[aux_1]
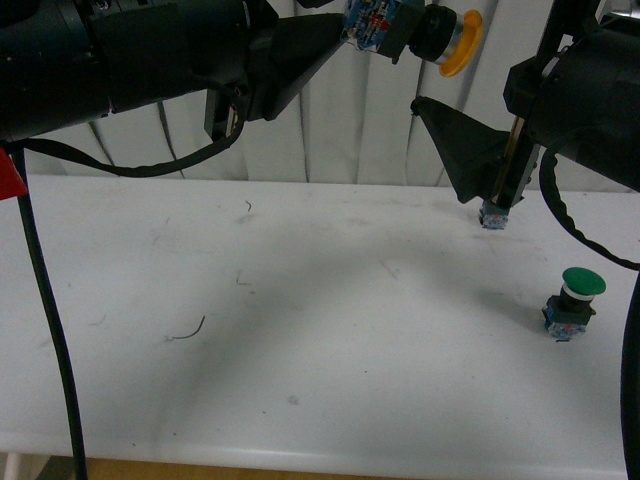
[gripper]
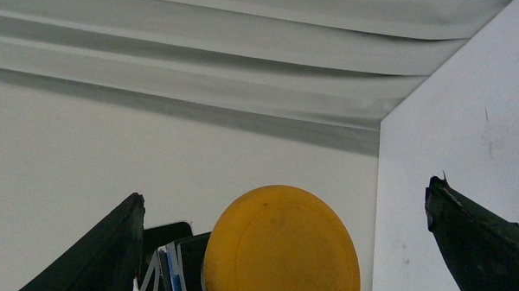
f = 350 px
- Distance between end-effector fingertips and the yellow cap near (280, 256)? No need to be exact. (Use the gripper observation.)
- roughly 0.02 meters
